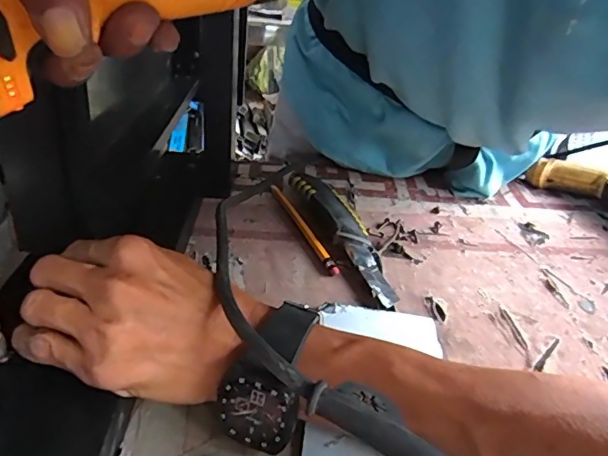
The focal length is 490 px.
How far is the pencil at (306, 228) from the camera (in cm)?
43.5
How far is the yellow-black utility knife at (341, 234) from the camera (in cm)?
42.3
